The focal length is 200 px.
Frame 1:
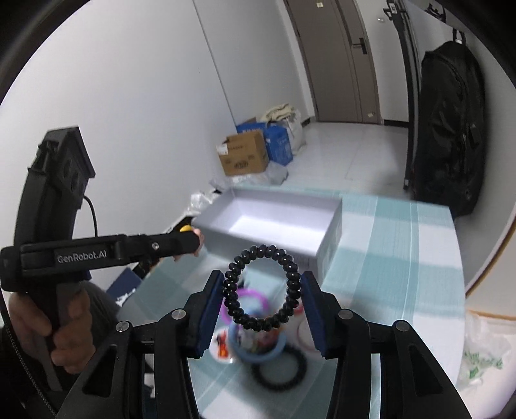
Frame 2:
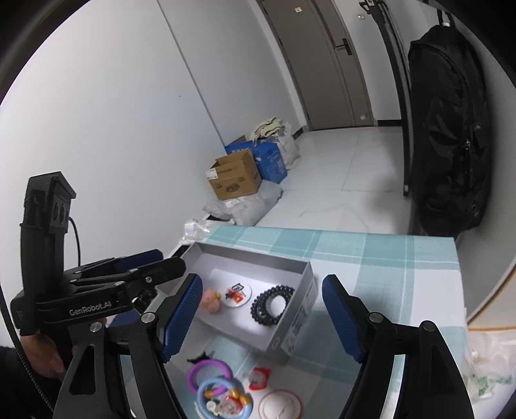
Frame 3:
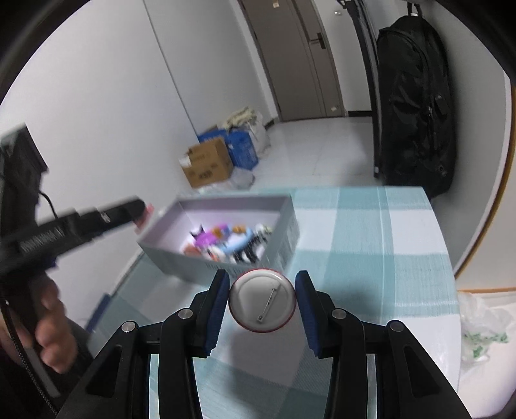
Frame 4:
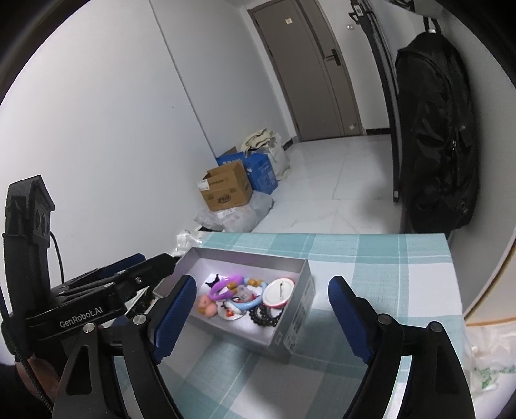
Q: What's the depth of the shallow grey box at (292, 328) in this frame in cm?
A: The range from the camera to the shallow grey box at (292, 328) is 16.4 centimeters.
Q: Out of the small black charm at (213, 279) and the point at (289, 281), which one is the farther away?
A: Between the small black charm at (213, 279) and the point at (289, 281), the one lying at greater depth is the small black charm at (213, 279).
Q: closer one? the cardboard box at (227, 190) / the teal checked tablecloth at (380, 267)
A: Comparing how far the cardboard box at (227, 190) and the teal checked tablecloth at (380, 267) are from the camera, the nearer is the teal checked tablecloth.
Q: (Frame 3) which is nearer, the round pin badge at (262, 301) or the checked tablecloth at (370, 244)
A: Comparing the round pin badge at (262, 301) and the checked tablecloth at (370, 244), the smaller distance from the camera belongs to the round pin badge.
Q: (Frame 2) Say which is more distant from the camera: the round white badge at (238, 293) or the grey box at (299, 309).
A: In terms of distance to the camera, between the round white badge at (238, 293) and the grey box at (299, 309) the larger belongs to the round white badge.
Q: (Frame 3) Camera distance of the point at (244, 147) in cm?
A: As far as I can tell, the point at (244, 147) is 129.4 centimeters from the camera.
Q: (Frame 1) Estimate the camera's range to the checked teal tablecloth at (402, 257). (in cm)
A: The checked teal tablecloth at (402, 257) has a depth from the camera of 20.0 centimeters.
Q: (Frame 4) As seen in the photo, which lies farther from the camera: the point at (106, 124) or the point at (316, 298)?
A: Looking at the point at (106, 124) and the point at (316, 298), the one further back is the point at (106, 124).
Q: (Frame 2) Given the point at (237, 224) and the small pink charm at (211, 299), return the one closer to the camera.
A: Between the point at (237, 224) and the small pink charm at (211, 299), the lens is nearest to the small pink charm at (211, 299).
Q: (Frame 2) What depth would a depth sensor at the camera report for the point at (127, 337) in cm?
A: The distance between the lens and the point at (127, 337) is 6.0 centimeters.
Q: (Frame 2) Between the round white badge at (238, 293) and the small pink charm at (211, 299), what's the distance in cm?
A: The actual distance between the round white badge at (238, 293) and the small pink charm at (211, 299) is close to 3.8 centimeters.
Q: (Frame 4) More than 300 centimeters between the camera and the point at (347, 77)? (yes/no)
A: No.
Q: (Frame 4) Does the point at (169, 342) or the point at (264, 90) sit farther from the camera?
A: From the camera's viewpoint, the farther of the point at (169, 342) and the point at (264, 90) is the point at (264, 90).
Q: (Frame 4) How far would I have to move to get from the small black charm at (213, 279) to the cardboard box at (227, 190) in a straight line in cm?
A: Taking depth into account, the small black charm at (213, 279) and the cardboard box at (227, 190) are 86.2 centimeters apart.
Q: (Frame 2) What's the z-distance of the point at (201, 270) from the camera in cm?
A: Along the camera's viewing axis, the point at (201, 270) is 29.4 centimeters out.
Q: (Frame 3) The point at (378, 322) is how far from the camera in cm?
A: The camera depth at the point at (378, 322) is 13.3 centimeters.
